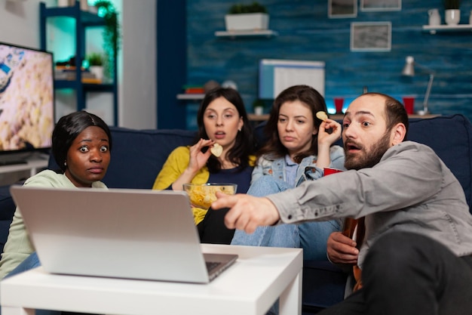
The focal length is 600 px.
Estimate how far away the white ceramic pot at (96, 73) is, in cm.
460.9
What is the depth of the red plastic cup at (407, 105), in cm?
546.9
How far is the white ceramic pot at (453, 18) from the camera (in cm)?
537.5
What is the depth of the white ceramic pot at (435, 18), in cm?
544.5
